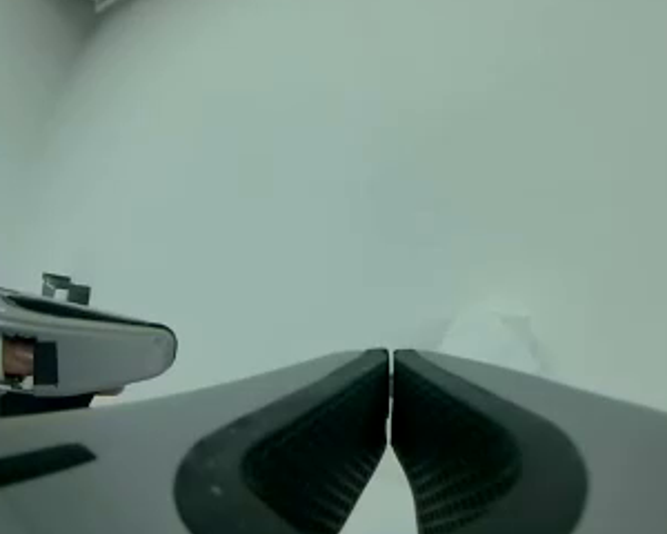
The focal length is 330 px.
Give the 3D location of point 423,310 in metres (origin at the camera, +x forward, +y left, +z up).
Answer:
(0.505, -0.135, -0.069)

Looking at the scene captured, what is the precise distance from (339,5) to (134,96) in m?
0.827

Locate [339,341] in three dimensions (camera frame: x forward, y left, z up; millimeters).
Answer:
(564, -8, -123)

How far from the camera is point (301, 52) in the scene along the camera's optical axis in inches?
27.47

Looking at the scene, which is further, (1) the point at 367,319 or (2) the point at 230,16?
(2) the point at 230,16

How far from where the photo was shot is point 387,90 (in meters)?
0.577

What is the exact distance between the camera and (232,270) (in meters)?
0.693

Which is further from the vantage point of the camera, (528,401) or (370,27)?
(370,27)

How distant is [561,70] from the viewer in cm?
42.6

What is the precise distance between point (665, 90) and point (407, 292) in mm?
559

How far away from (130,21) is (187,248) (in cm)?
141.0

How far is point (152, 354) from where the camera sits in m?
0.177

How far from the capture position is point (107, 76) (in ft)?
3.997

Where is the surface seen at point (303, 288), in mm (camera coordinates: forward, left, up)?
(608, 53, -38)

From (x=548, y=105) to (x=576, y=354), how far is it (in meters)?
0.394

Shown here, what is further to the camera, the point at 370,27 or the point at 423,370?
the point at 370,27

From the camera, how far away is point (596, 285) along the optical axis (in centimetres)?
39.2

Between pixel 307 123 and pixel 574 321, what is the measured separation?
600mm

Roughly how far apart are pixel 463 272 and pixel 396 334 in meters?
0.140

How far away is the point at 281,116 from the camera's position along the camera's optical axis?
27.20 inches

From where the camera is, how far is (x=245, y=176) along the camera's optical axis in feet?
2.335

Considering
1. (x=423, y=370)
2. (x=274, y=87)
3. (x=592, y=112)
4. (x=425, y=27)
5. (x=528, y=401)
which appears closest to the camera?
(x=528, y=401)

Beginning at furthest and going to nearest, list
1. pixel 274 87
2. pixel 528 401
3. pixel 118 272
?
1. pixel 118 272
2. pixel 274 87
3. pixel 528 401
